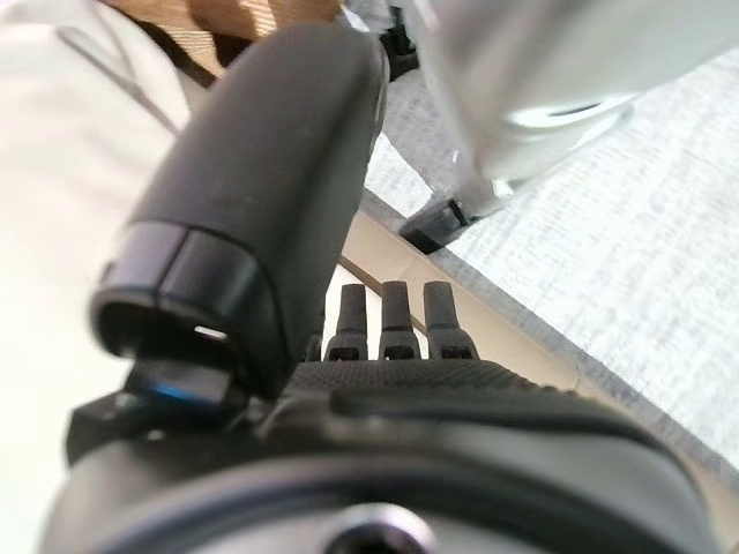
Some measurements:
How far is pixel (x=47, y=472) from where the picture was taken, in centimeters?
Approximately 21.1 centimeters.

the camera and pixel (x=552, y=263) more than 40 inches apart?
nope

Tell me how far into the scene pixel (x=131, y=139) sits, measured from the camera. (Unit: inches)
Roughly 12.6 inches.

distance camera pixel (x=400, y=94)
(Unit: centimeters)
Looks like 68.5 centimeters.

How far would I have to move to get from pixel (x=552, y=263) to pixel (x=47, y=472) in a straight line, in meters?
The distance is about 0.717 meters.

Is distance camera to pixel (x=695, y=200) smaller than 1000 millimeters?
yep

